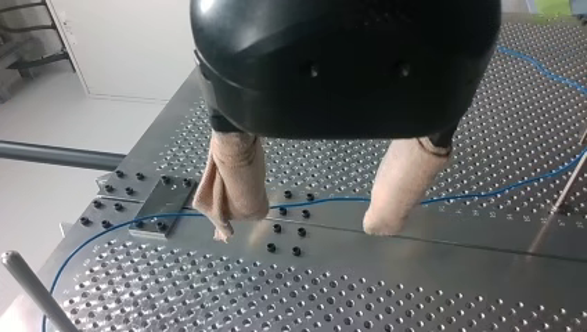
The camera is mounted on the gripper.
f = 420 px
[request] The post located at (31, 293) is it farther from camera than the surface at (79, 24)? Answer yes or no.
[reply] no
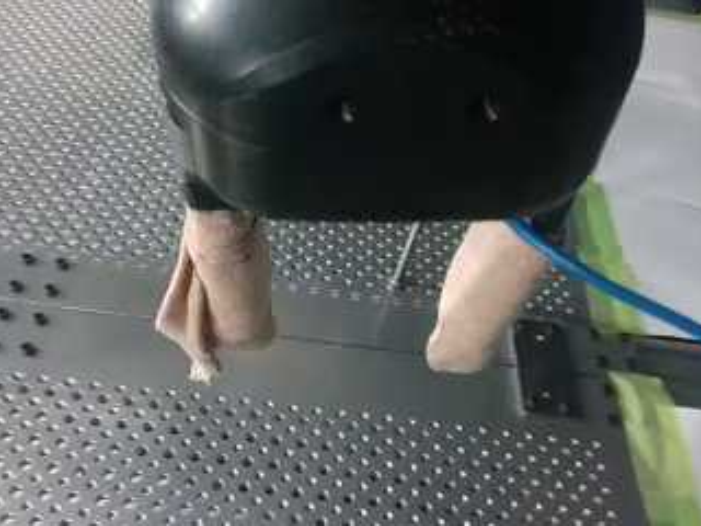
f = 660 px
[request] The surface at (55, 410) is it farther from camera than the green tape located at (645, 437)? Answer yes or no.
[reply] no
